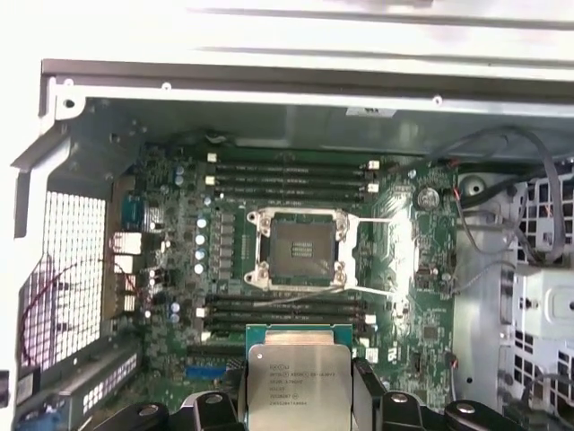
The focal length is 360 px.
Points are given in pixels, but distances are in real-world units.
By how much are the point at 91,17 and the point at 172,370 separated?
1.104 feet

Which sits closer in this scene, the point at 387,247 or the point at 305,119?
the point at 305,119

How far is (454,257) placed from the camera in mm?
324

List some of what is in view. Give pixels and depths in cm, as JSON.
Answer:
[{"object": "computer case", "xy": [270, 85], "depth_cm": 18.0}]

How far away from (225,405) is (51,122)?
16.6cm

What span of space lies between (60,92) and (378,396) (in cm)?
20.1

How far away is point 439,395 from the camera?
0.324 meters

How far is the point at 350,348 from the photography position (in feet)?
0.484

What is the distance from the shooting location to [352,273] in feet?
1.027

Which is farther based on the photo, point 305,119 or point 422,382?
point 422,382

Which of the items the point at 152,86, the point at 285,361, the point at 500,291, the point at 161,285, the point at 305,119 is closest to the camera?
the point at 285,361

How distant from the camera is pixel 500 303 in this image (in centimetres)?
34.3

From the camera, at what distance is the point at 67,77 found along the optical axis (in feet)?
0.587

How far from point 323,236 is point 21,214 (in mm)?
223

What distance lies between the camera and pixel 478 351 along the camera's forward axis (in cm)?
34.1

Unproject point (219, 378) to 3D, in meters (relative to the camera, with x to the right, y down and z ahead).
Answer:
(-0.062, 0.143, 0.319)

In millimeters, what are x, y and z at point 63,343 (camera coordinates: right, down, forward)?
(-152, 84, 238)

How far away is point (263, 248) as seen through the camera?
32.4 centimetres
